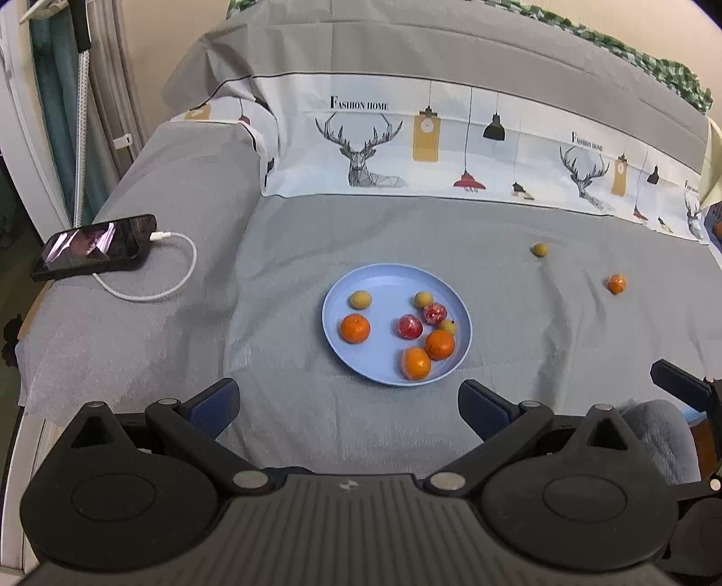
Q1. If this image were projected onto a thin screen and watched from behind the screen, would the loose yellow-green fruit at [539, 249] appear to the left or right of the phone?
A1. left

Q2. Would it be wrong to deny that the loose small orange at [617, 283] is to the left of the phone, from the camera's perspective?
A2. no

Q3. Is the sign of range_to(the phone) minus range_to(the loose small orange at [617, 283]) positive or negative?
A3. negative

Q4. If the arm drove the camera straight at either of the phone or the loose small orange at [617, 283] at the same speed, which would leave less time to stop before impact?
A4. the phone

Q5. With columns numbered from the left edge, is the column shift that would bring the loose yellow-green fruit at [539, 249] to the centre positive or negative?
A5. negative

